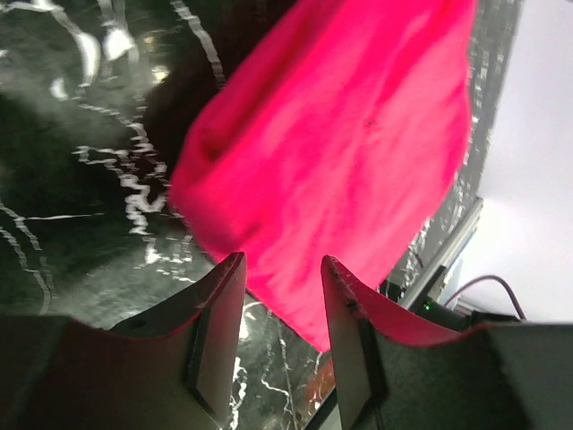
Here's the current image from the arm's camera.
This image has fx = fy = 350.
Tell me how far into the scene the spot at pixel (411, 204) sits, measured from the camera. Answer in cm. Approximately 27.2 cm.
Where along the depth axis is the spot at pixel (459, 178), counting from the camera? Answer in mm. About 505 mm.
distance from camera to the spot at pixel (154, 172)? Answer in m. 0.138 m from the camera.
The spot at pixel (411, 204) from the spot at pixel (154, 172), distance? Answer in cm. It comes to 20.0 cm.
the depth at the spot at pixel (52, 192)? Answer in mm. About 112 mm from the camera.
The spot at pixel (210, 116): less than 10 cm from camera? no
